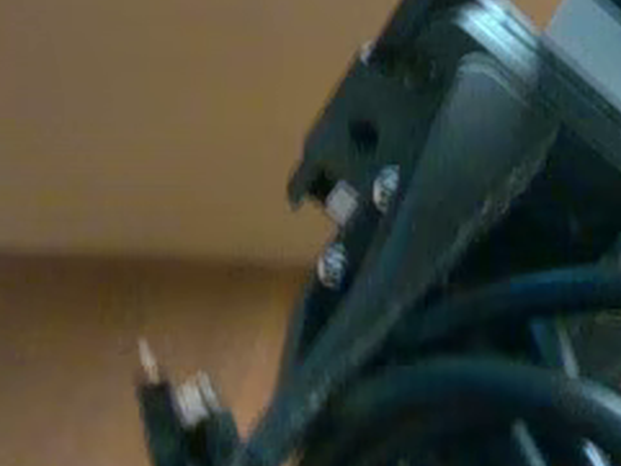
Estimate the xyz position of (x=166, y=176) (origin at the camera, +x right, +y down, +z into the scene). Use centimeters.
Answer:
(-14.2, -5.8, 92.9)

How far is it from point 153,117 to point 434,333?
809 mm

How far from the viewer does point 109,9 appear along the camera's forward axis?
33.57 inches

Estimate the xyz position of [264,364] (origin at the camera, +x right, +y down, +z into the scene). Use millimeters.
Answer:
(-39, 121, 798)

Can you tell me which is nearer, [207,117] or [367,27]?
[367,27]

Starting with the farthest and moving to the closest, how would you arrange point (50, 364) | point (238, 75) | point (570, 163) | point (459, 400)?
point (238, 75)
point (50, 364)
point (570, 163)
point (459, 400)

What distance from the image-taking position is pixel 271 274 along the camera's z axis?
0.936 metres

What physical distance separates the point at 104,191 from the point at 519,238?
833 millimetres

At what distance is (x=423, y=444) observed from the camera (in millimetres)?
105

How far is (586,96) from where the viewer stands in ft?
0.489

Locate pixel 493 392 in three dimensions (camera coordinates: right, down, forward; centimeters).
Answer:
(2.2, 2.0, 10.0)

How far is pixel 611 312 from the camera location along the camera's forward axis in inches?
4.50

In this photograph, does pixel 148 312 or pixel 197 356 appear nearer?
pixel 197 356

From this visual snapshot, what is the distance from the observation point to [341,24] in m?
0.826

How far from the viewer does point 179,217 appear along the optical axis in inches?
37.45

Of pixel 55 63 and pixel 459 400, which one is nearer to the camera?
pixel 459 400

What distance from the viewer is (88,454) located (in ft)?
2.310

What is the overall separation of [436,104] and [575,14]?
0.102 feet

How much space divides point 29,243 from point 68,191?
8.0 cm

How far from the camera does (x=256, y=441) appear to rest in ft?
0.355

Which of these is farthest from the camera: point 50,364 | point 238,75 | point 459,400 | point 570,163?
point 238,75

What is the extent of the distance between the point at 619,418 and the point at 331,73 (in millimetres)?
779

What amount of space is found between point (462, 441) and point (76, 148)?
2.848ft
